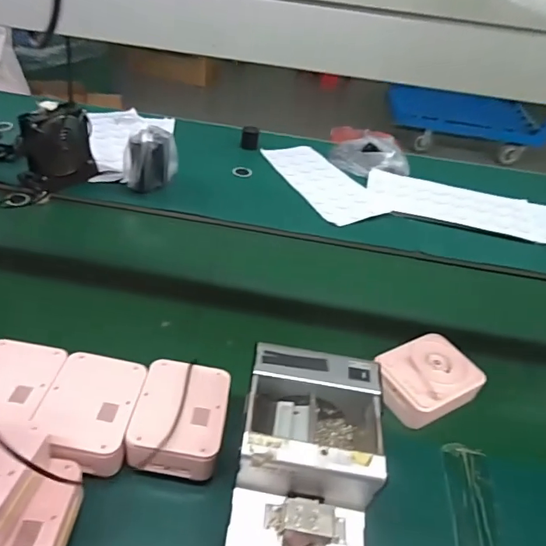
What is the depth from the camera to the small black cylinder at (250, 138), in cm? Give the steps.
Edges: (250, 126), (250, 150)
Actual size parallel to the image plane ≈ 5.8 cm
Size in pixels = 150 - 126 = 24 px
Focal length ≈ 470 px
Depth = focal length * actual size / size in pixels = 470 * 5.8 / 24 = 113.6 cm
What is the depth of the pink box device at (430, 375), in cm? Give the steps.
Edges: (384, 403), (468, 358)
Actual size parallel to the image plane ≈ 12.8 cm
Size in pixels = sqrt((468 - 384)^2 + (403 - 358)^2) = 95 px
Depth = focal length * actual size / size in pixels = 470 * 12.8 / 95 = 63.3 cm
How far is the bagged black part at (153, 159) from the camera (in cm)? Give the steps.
Edges: (150, 125), (150, 192)
Actual size parallel to the image plane ≈ 13.1 cm
Size in pixels = 192 - 125 = 67 px
Depth = focal length * actual size / size in pixels = 470 * 13.1 / 67 = 91.9 cm
